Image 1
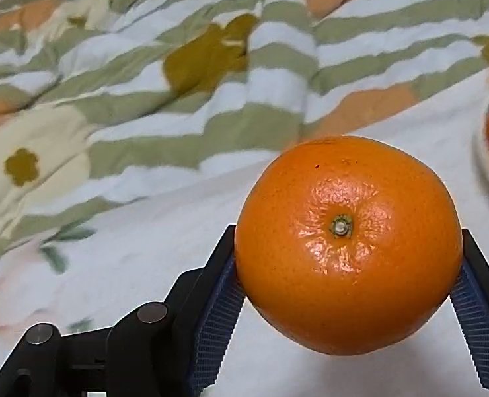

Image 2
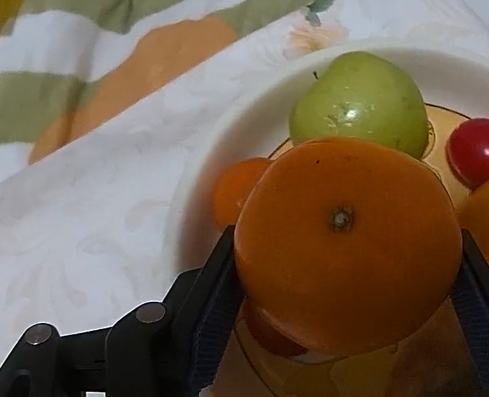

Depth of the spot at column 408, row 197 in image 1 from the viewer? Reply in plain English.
The depth of the spot at column 408, row 197 in image 1 is 0.086m.
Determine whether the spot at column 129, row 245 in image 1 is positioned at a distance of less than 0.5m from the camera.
yes
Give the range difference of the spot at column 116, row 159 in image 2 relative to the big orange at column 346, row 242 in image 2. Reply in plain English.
From the camera, the spot at column 116, row 159 in image 2 is more distant than the big orange at column 346, row 242 in image 2 by 0.121m.
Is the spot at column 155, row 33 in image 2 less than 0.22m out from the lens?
no
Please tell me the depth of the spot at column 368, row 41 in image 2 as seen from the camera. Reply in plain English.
The image puts the spot at column 368, row 41 in image 2 at a depth of 0.165m.
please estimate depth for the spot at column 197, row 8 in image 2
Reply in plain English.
The scene depth at the spot at column 197, row 8 in image 2 is 0.419m.
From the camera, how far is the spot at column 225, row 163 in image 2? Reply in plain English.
The estimated depth of the spot at column 225, row 163 in image 2 from the camera is 0.161m.
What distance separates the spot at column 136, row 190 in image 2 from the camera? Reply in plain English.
The estimated depth of the spot at column 136, row 190 in image 2 from the camera is 0.193m.
